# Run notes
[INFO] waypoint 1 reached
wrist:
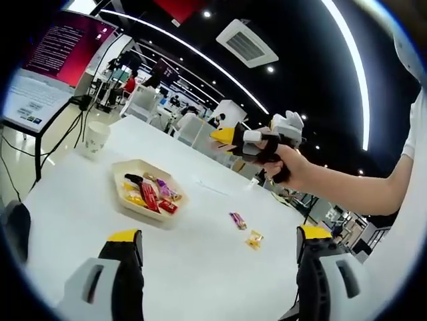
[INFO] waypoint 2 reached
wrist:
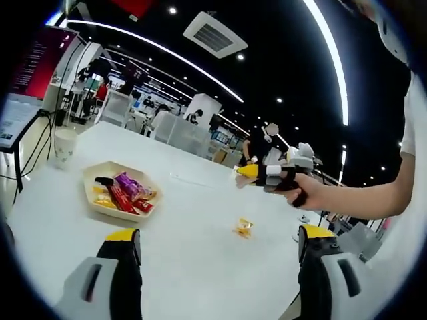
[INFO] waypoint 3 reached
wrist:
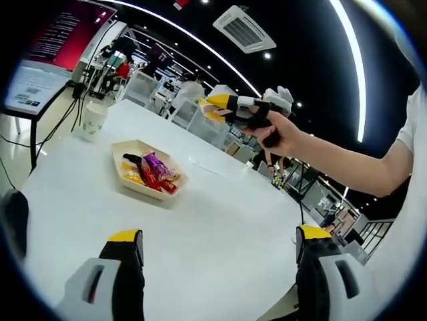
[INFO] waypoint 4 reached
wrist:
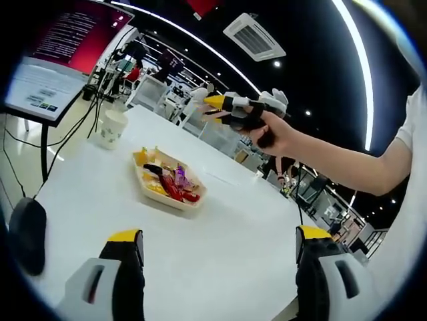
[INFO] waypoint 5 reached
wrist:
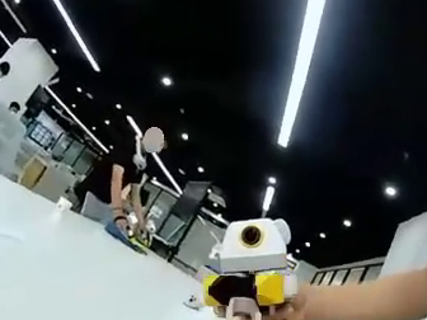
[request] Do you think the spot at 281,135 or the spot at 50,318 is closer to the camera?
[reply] spot at 50,318
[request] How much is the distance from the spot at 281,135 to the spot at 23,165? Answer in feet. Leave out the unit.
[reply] 10.1
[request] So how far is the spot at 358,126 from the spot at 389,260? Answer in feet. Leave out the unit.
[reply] 5.3
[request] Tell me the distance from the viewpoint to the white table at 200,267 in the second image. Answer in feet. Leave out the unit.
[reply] 0.7
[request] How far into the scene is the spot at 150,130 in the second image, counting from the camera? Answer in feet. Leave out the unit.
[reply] 6.2
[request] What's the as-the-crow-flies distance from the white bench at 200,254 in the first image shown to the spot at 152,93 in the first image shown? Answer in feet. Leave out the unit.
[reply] 6.9
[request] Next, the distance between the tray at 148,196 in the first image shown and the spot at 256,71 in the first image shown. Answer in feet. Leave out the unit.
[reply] 12.5
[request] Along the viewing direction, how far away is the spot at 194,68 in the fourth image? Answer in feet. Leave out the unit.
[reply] 16.6
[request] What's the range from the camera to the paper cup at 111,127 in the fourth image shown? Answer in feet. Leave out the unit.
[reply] 0.8
